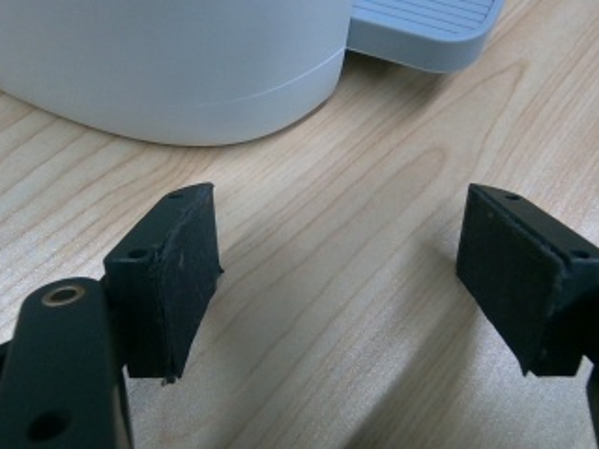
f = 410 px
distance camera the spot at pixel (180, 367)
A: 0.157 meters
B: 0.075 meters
B: 0.075 meters
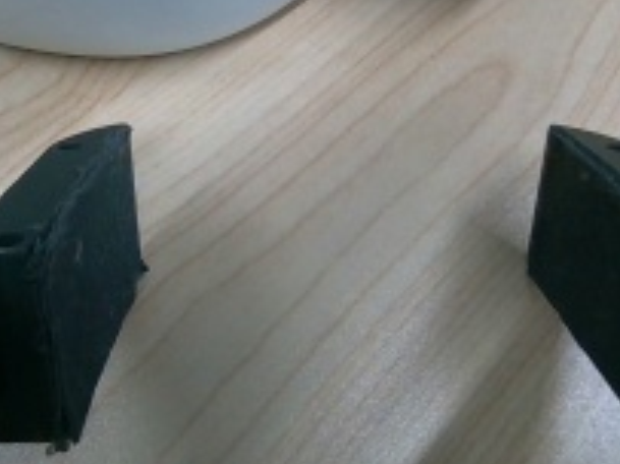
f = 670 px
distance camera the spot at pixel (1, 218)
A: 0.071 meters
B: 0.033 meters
A: 0.071 meters
